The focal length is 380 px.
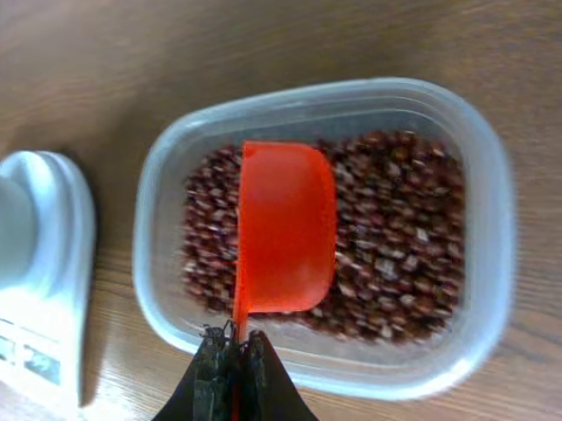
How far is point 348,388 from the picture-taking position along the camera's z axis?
13.8 cm

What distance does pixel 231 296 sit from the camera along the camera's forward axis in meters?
0.193

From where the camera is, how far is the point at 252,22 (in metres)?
0.270

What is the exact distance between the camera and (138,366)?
0.920 feet

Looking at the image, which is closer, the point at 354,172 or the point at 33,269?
the point at 354,172

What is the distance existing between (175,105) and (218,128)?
13.0 centimetres

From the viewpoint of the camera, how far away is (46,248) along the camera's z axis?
0.290 m

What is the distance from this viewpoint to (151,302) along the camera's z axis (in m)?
0.183

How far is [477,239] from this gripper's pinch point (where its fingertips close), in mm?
82

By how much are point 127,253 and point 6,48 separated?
1.179 ft

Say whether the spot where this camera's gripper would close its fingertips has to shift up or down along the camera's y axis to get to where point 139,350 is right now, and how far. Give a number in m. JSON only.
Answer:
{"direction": "down", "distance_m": 0.073}

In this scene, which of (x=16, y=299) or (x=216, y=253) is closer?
(x=216, y=253)

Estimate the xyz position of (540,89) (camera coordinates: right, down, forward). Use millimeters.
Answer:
(119, -56, 188)

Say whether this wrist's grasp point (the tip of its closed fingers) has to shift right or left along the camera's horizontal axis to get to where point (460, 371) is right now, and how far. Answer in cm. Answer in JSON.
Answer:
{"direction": "right", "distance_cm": 6.6}

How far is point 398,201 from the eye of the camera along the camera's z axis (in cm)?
16.6

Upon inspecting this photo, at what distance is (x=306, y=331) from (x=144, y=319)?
6.16 inches

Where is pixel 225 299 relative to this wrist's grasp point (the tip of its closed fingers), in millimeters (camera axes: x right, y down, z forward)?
(-19, 11, 99)

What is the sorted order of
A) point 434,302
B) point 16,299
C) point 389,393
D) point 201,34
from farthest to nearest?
point 16,299 > point 201,34 > point 434,302 > point 389,393

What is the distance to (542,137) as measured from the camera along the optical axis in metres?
0.185

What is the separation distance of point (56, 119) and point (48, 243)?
0.155 meters

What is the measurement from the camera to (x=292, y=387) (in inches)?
2.55

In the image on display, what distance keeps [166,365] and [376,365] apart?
7.09 inches

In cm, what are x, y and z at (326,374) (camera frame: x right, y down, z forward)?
(1.6, 6.1, 14.4)

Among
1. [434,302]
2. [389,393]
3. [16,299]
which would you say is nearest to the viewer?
[389,393]

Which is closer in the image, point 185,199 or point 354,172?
point 354,172

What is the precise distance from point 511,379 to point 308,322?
0.303 ft

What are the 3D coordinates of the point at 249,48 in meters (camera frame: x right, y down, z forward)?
(-0.022, -0.115, 0.268)
